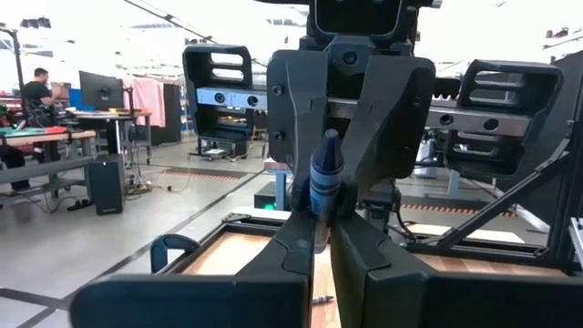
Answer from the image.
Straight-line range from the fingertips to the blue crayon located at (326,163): 3.5 centimetres.
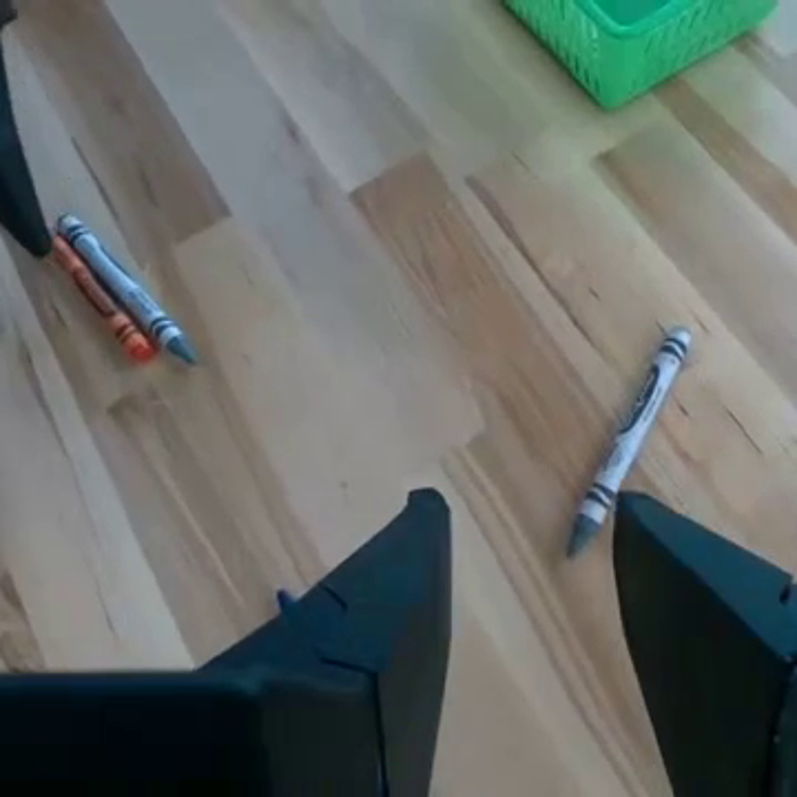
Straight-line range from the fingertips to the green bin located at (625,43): 20.8 centimetres.
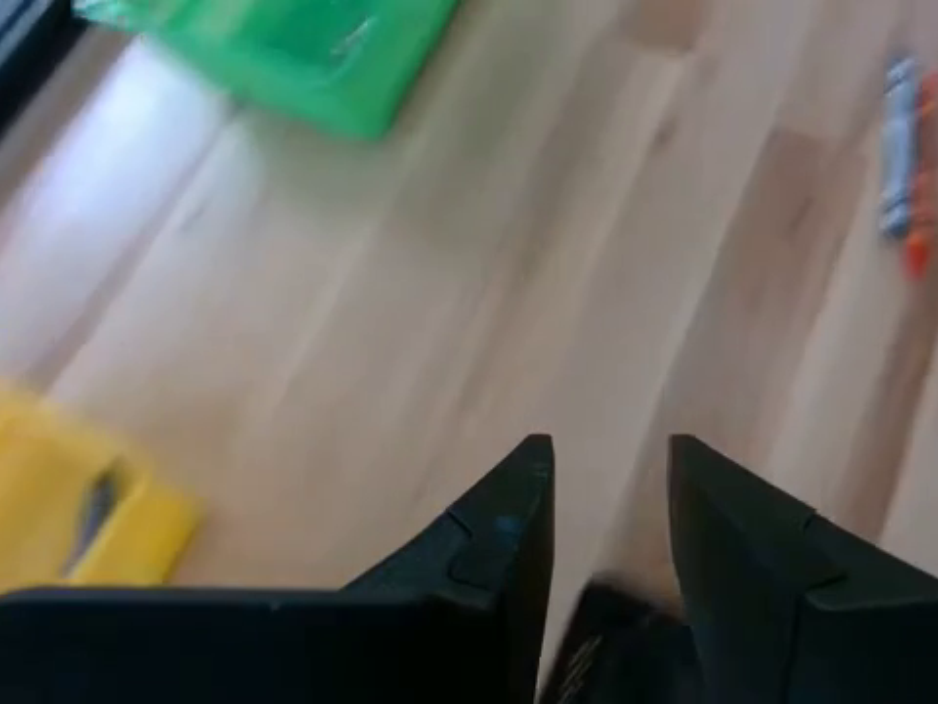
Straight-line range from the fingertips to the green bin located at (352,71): 18.8 centimetres.
